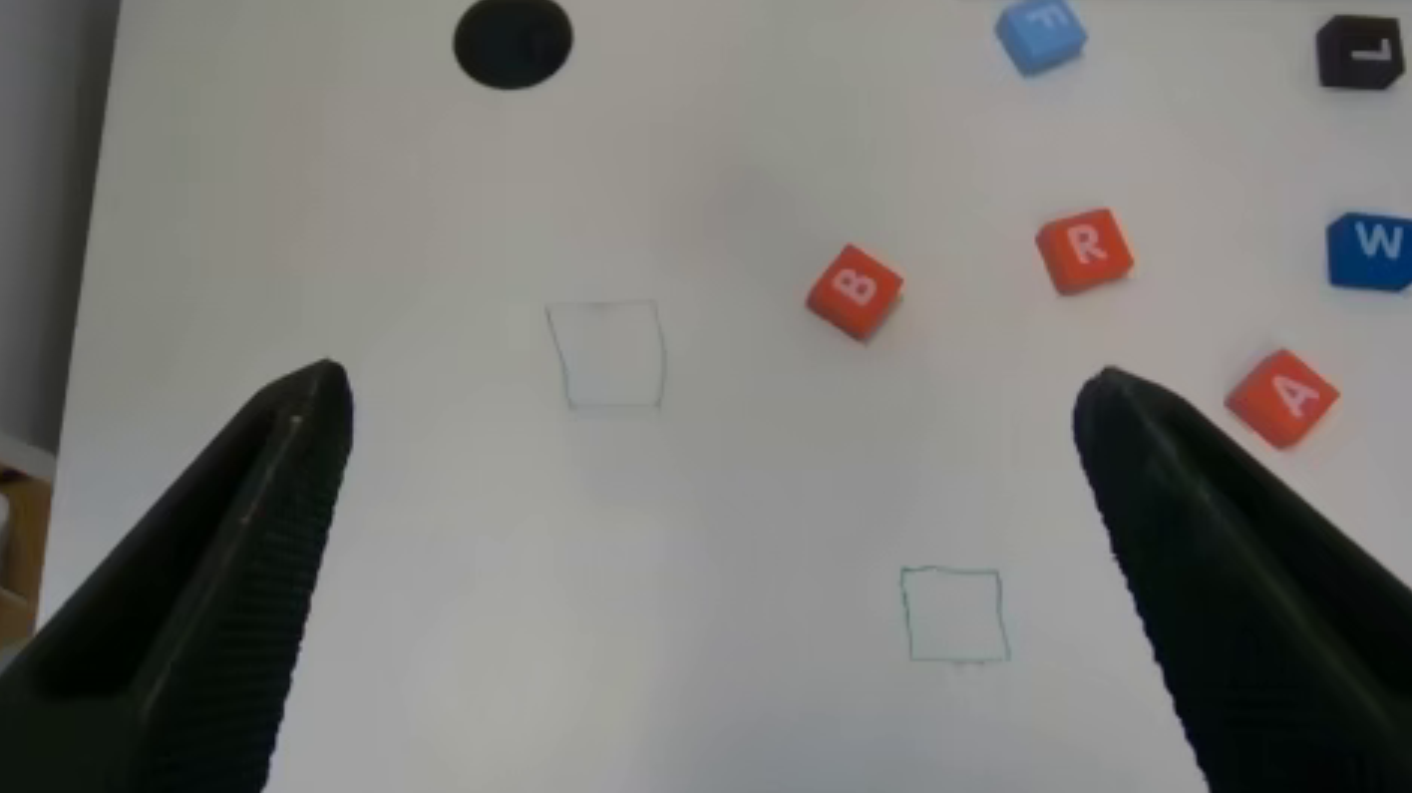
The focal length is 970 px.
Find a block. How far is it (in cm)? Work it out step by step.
Pixel: (1281, 396)
Endpoints: (1251, 369), (1311, 428)
Span in pixels = √((1311 - 1251)² + (428 - 369)²) = 84 px
Real span ≈ 3.3 cm
Depth = focal length × real span / span in pixels = 970 × 3.3 / 84 = 38.1 cm
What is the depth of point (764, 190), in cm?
44.9
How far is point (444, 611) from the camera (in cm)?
39.5
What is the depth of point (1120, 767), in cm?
37.2
